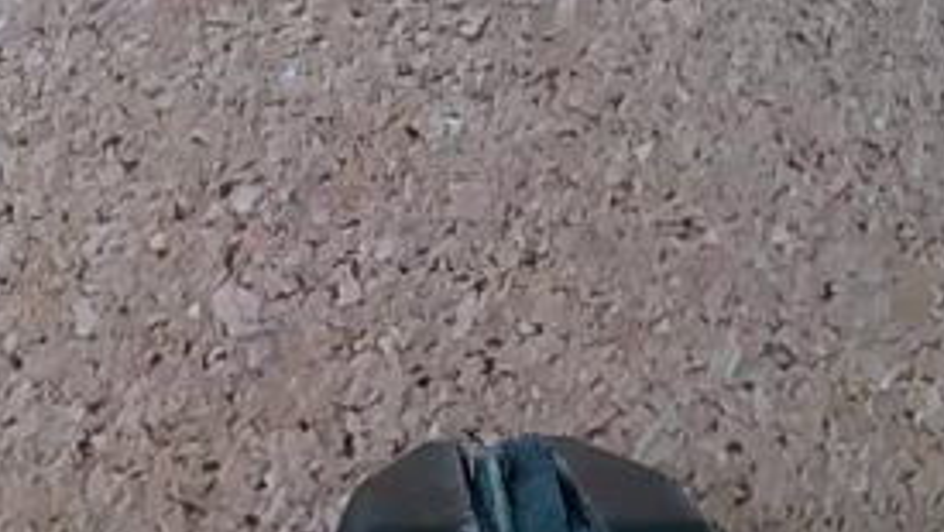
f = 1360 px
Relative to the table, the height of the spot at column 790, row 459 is 0.0 in.
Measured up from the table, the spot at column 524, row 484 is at 0.8 in.
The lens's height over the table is 4.0 in.
